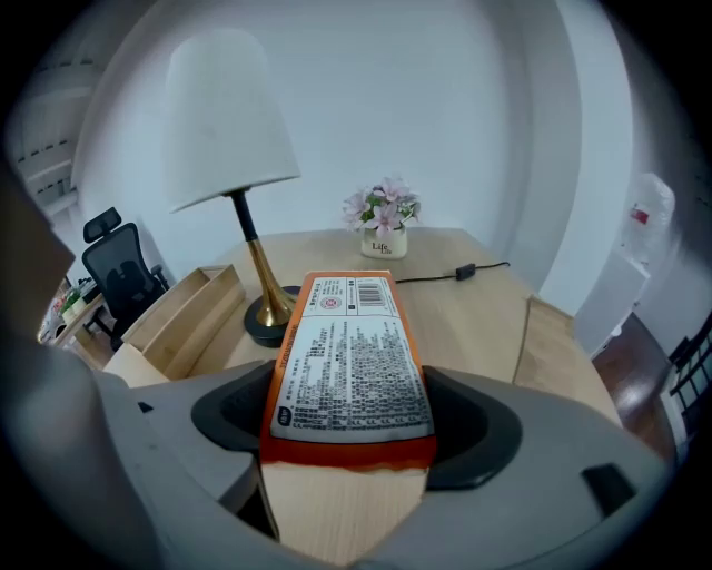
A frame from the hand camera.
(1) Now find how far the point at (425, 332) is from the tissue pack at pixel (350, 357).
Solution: About 187 millimeters
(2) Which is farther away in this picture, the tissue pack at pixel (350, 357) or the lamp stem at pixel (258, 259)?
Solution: The lamp stem
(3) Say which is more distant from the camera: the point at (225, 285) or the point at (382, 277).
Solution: The point at (225, 285)
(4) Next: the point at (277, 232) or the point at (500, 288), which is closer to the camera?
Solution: The point at (500, 288)
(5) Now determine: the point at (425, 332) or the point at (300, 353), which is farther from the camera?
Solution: The point at (425, 332)
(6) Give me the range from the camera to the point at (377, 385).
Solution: About 75 millimeters
